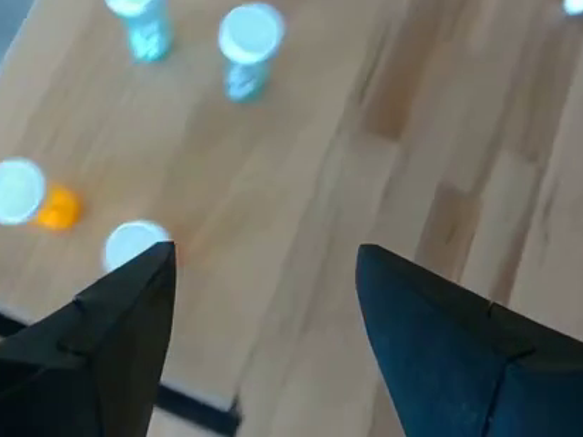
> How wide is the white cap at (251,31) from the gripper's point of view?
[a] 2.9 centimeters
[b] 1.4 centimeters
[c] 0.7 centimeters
[a] 2.9 centimeters
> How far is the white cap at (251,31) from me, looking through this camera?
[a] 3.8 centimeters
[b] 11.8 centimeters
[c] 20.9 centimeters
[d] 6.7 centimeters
[c] 20.9 centimeters
